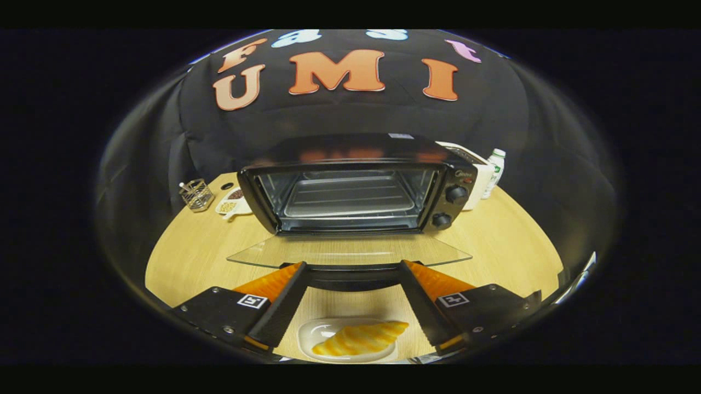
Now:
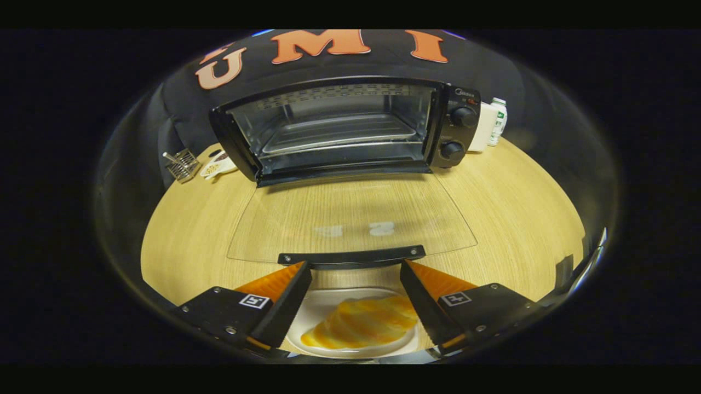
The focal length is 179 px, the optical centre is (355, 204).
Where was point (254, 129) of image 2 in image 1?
[276, 190]
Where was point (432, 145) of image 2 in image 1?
[426, 217]
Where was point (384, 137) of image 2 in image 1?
[387, 211]
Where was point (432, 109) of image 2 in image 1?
[431, 188]
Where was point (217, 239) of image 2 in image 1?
[236, 277]
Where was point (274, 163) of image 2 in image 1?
[292, 222]
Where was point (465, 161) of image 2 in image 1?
[455, 222]
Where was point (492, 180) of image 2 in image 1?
[478, 237]
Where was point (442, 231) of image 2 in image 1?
hidden
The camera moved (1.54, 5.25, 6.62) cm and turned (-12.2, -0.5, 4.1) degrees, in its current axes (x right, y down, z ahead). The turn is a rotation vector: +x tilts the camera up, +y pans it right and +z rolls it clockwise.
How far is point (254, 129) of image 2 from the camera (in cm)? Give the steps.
In image 1: (276, 190)
Lens distortion: too large to triangulate
Depth ≈ 23.4 cm
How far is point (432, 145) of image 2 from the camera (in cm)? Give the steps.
In image 1: (426, 217)
Lens distortion: too large to triangulate
Depth ≈ 23.8 cm
